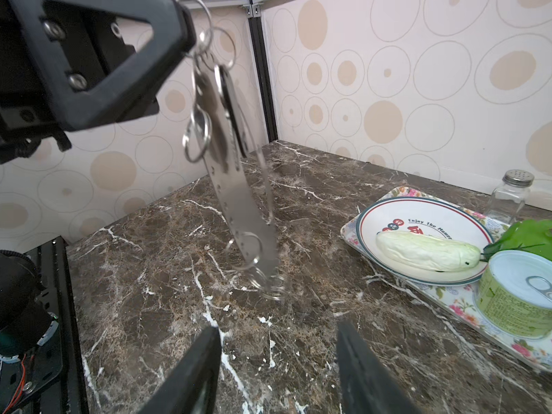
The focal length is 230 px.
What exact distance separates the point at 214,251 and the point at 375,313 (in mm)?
303

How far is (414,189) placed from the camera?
523 millimetres

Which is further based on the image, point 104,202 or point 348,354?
point 104,202

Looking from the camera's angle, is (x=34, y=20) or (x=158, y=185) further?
(x=158, y=185)

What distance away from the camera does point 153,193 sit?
2.350ft

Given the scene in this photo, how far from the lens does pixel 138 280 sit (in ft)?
1.434

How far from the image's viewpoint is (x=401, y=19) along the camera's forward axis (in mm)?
484

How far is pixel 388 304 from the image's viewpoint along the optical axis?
32.7cm

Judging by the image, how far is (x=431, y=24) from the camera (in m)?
0.453

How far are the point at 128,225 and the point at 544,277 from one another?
755mm

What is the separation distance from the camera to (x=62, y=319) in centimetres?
39.0

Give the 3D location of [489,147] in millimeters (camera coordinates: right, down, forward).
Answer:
(439, -114, 472)

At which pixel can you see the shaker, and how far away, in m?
(506,196), 0.376 m

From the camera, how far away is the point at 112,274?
1.513 ft

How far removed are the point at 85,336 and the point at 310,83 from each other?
2.522 ft

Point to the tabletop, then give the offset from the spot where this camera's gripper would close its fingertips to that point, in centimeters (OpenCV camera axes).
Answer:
(161,286), offset (-20.6, 8.3, 32.3)

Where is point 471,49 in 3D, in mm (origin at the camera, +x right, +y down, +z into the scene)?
(365, -274, 427)

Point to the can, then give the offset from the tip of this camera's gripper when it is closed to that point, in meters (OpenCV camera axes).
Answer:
(509, 315), offset (0.264, 0.065, 0.166)

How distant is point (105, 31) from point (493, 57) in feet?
1.922

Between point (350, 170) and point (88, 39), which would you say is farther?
point (350, 170)

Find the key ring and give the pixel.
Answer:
[207, 134]
